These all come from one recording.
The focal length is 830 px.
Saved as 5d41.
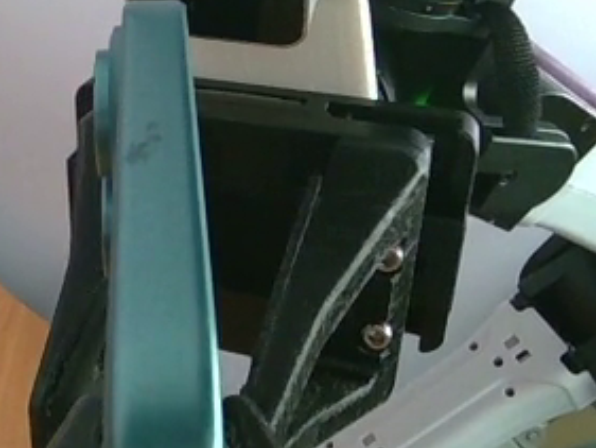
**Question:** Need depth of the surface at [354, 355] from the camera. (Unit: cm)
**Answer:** About 19.3 centimetres.

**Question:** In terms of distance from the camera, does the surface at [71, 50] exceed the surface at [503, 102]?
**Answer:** Yes.

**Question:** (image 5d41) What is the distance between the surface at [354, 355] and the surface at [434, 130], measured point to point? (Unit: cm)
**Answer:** About 5.5 centimetres.

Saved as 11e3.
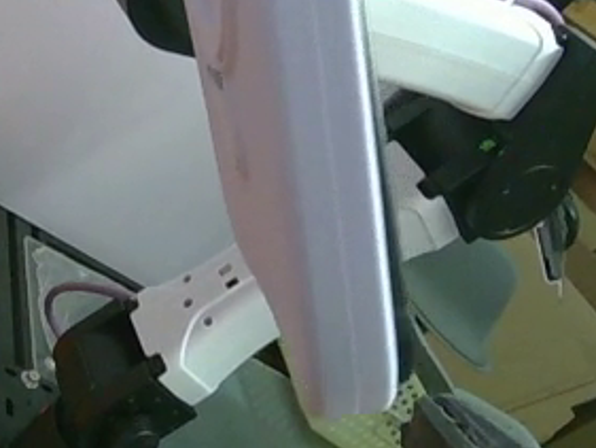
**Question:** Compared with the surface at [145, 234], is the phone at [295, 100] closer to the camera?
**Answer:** Yes.

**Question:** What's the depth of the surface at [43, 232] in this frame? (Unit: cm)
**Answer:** About 81.0 centimetres.

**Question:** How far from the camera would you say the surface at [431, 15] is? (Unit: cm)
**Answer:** About 39.1 centimetres.

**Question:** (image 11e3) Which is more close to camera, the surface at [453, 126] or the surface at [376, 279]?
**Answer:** The surface at [376, 279].

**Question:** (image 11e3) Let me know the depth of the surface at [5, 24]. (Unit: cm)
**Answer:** About 67.4 centimetres.

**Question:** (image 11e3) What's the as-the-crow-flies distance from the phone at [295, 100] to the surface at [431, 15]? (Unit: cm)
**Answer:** About 31.0 centimetres.

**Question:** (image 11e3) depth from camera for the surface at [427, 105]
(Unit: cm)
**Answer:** About 49.2 centimetres.

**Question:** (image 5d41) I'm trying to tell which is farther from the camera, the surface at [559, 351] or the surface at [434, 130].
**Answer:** The surface at [559, 351].

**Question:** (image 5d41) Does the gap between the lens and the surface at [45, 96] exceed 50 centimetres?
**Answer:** Yes.

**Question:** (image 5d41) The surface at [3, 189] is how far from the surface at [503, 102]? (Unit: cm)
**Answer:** About 58.2 centimetres.

